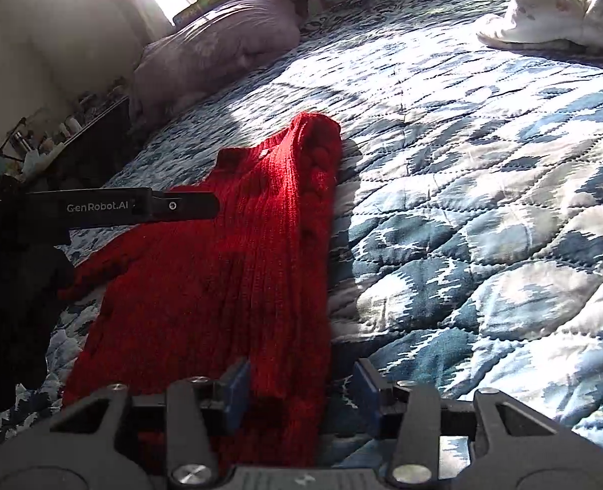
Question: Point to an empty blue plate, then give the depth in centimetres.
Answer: The camera can't see the empty blue plate from here.

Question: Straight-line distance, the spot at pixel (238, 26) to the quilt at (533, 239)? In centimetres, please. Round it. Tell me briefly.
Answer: roughly 133 cm

